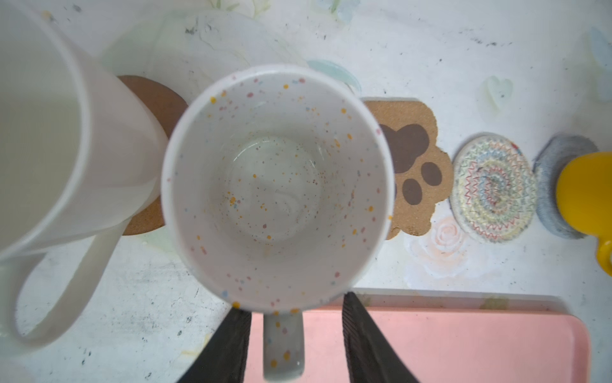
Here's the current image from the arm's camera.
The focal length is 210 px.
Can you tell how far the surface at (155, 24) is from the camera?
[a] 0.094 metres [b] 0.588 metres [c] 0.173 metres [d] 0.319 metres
[c] 0.173 metres
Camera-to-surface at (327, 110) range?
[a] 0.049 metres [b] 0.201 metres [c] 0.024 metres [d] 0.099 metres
[d] 0.099 metres
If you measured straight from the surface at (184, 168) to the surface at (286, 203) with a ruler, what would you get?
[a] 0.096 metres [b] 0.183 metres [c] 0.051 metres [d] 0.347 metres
[a] 0.096 metres
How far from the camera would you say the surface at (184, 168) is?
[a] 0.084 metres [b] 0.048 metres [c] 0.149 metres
[a] 0.084 metres
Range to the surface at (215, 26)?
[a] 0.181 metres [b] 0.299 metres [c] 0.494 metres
[a] 0.181 metres
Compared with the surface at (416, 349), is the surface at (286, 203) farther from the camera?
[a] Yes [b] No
[b] No
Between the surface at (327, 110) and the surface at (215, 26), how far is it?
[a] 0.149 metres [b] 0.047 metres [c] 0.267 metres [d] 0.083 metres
[a] 0.149 metres
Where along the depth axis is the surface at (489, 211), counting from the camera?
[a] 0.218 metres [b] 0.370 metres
[a] 0.218 metres
